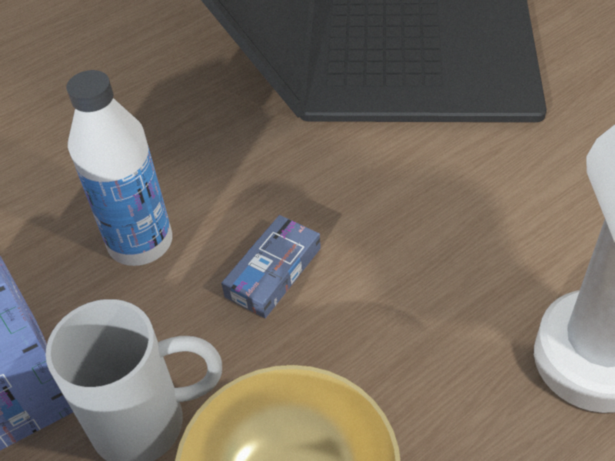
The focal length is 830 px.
The camera depth at the mug at (134, 400) is 51.7 cm.
Looking at the spot at (319, 48) and the spot at (204, 387), what sits nearer the lens is the spot at (204, 387).
The distance separating the box at (271, 266) and the bottle at (117, 172) is roughly 14.1 cm.
A string stretched from the spot at (258, 397) to the mug at (134, 400) would measure 9.3 cm.
The vector from the spot at (204, 387) to the spot at (319, 48) has a length of 40.7 cm.
